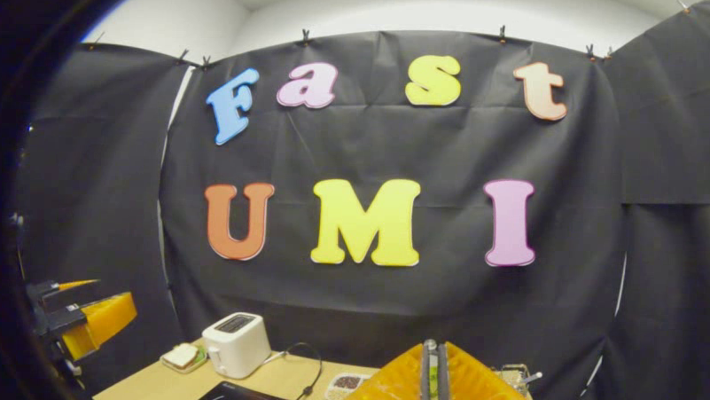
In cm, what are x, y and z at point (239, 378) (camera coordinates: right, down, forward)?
(-37.8, 53.9, 61.5)

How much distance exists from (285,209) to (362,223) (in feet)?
0.88

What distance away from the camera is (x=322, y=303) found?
0.87 metres

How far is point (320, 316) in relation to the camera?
868 mm

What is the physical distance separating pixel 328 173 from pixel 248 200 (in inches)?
11.88

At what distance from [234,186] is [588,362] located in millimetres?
1526

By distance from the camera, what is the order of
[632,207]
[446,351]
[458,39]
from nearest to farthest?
1. [446,351]
2. [632,207]
3. [458,39]

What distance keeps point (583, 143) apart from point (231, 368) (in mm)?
1382

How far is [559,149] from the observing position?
0.74 meters

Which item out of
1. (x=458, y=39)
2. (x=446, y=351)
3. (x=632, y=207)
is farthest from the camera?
(x=458, y=39)

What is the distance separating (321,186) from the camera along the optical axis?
95.4 centimetres

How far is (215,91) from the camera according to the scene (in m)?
1.02

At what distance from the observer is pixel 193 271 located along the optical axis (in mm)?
987

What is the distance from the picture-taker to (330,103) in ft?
3.25

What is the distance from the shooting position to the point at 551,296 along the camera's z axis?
703 millimetres

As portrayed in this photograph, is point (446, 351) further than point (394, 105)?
No

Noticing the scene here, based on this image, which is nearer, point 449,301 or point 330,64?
point 449,301

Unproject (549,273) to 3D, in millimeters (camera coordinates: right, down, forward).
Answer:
(615, 260, 719)

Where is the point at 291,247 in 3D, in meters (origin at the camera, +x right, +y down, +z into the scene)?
(-0.218, 0.173, 0.921)

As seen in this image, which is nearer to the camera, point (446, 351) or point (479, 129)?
point (446, 351)

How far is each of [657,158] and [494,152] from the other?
1.860 ft

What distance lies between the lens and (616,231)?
25.75 inches

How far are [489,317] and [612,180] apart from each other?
711 mm
